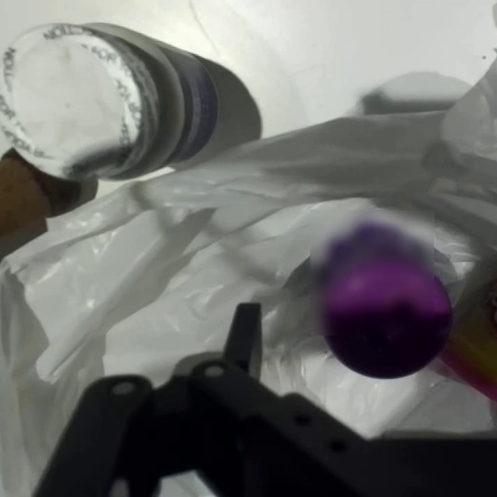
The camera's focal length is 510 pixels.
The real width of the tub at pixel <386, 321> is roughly 0.043m.
